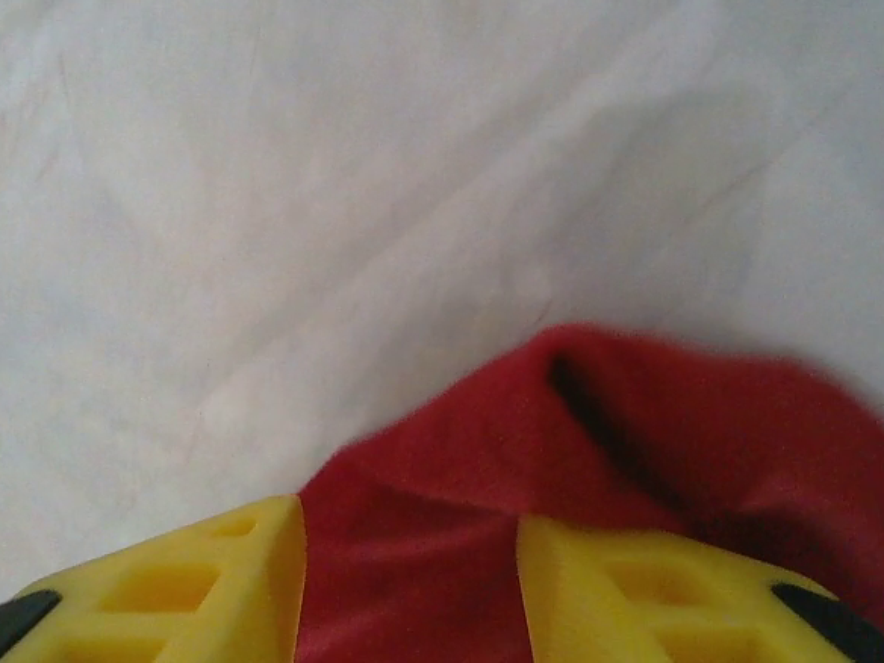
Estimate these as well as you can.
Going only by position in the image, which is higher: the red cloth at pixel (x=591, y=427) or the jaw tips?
the red cloth at pixel (x=591, y=427)
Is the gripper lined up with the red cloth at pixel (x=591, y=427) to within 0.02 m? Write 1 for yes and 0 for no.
0
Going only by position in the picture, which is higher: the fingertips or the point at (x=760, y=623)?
the fingertips
